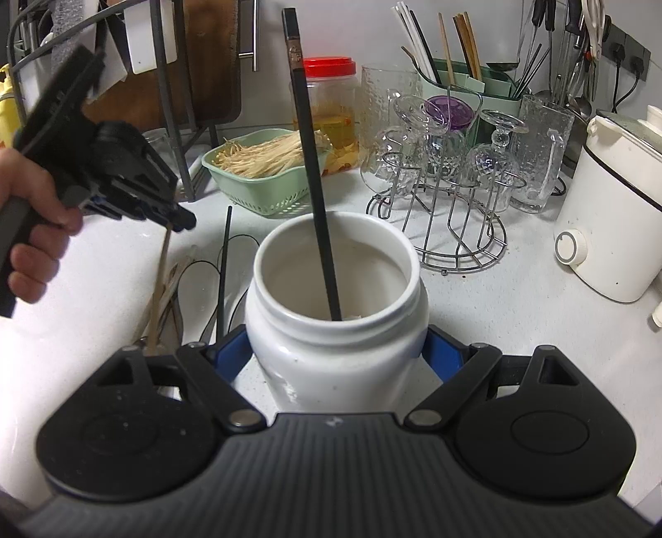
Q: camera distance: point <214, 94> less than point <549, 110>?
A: No
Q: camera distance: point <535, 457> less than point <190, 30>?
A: Yes
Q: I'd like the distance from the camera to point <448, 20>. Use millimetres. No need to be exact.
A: The z-distance from the camera to point <448, 20> is 363 mm.
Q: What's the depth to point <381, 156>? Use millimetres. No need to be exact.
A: The range from the camera to point <381, 156> is 325 mm.
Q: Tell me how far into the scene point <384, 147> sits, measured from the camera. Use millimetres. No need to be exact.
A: In camera coordinates, point <384, 147> has a depth of 320 mm.
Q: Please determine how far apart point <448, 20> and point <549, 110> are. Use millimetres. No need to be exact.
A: Point <448, 20> and point <549, 110> sit about 235 mm from each other.
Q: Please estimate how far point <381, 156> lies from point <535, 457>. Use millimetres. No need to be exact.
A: The distance of point <381, 156> from point <535, 457> is about 323 mm.
